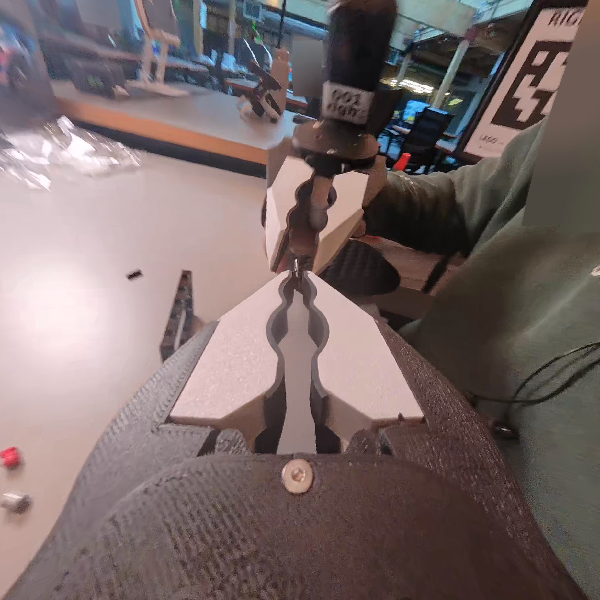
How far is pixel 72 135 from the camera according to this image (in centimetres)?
46.5

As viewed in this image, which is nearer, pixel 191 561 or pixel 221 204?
pixel 191 561

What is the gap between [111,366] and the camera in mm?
208

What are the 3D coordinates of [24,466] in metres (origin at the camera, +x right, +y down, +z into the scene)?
(-0.161, 0.096, 0.153)

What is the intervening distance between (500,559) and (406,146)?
3.708 m

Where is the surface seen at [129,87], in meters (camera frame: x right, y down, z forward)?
(-0.573, -0.720, 0.869)

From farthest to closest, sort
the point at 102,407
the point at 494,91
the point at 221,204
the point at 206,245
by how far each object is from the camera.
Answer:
1. the point at 494,91
2. the point at 221,204
3. the point at 206,245
4. the point at 102,407

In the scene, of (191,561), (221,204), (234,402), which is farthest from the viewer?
(221,204)

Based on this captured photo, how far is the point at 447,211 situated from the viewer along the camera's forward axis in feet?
1.203

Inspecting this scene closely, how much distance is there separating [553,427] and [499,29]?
25.856ft

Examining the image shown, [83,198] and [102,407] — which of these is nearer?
[102,407]

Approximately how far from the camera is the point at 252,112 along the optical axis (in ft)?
3.538

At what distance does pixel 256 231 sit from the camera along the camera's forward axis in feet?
1.410

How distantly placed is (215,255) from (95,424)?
230 millimetres

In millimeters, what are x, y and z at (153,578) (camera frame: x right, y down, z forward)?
(-22, 41, 39)

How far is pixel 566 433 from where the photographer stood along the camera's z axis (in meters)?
0.154

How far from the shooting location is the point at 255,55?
449.3 centimetres

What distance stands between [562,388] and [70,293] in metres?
0.402

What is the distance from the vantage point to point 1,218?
31.3 centimetres

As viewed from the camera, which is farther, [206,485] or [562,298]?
[562,298]

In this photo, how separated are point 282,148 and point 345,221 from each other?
0.300 ft

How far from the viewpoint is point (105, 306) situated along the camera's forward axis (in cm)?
25.1

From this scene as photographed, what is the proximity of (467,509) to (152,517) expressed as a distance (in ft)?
0.180
